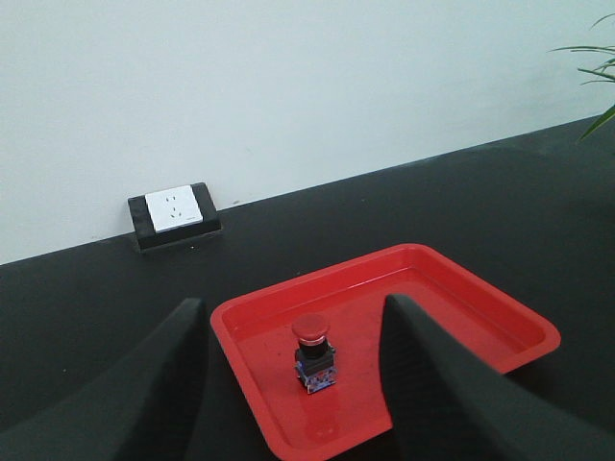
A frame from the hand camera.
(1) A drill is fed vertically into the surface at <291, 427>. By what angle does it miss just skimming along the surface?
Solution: 87°
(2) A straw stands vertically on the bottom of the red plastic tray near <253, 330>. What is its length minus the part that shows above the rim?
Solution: 0.032 m
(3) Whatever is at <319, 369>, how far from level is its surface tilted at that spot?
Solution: 88°
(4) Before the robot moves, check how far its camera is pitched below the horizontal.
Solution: 27°
